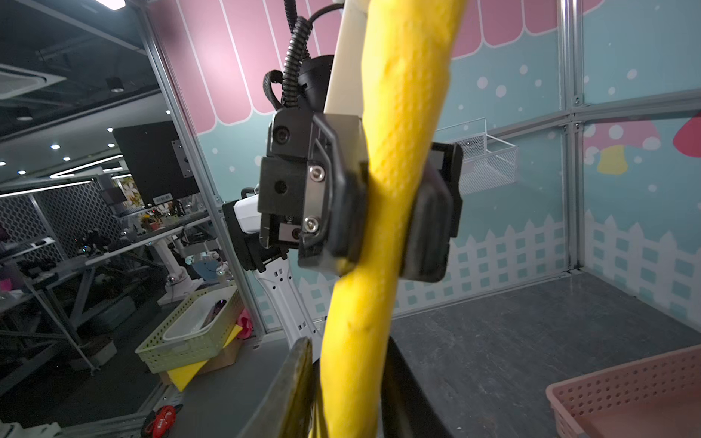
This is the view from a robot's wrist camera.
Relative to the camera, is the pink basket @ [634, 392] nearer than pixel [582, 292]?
yes
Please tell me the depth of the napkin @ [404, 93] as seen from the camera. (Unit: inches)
2 inches
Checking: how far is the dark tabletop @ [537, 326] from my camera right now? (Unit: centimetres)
61 centimetres
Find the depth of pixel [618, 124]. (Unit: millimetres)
593 millimetres
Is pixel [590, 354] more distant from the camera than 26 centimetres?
yes
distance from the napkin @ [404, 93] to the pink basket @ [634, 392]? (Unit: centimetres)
63 centimetres
